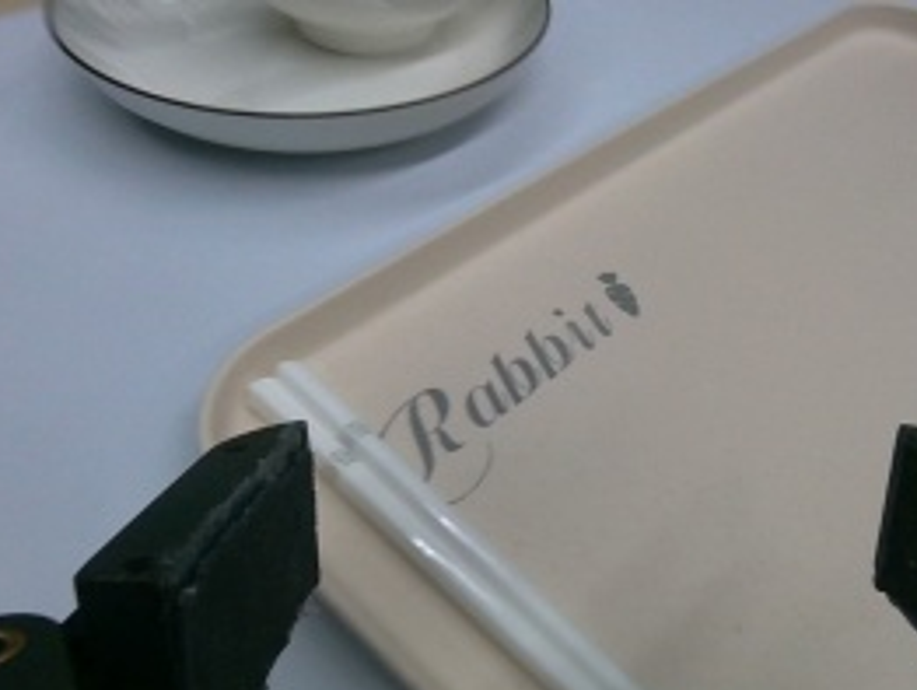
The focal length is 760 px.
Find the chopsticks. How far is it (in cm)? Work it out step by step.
Location: (491, 586)
Endpoints: (491, 640), (537, 592)
Span in the image = sqrt((537 - 491)^2 + (640 - 592)^2) = 66 px
Actual span: about 1.5 cm
Depth = focal length * actual span / span in the image = 760 * 1.5 / 66 = 17.3 cm
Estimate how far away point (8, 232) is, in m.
0.240
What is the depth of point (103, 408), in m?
0.202
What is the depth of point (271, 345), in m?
0.206
